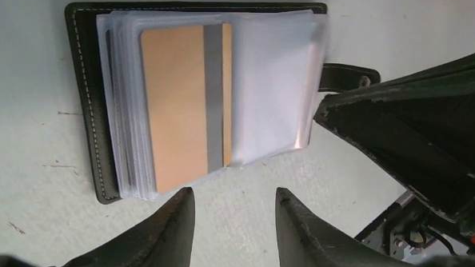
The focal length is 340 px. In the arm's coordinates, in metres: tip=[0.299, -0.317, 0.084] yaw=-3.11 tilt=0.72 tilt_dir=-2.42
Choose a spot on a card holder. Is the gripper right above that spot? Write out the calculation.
Card holder: pixel (81, 13)
Where the gripper would land: (180, 152)
Error right in the image ≈ -0.035 m
Error up in the image ≈ 0.072 m
Image right, in the arm's axes = (cos(yaw), sin(yaw)) = (cos(-3.11), sin(-3.11)) = (-1.000, -0.032)
Image up, in the arm's axes = (-sin(yaw), cos(yaw)) = (0.032, -1.000)
Move = error right * image right + error up * image up = -0.035 * (-1.000, -0.032) + 0.072 * (0.032, -1.000) = (0.037, -0.071) m
Goal = tip + move = (0.299, -0.317) + (0.037, -0.071) = (0.336, -0.388) m
Distance to move = sqrt(0.037^2 + (-0.071)^2) = 0.080 m
Lined up (within 0.02 m)? 0.080 >= 0.02, so no
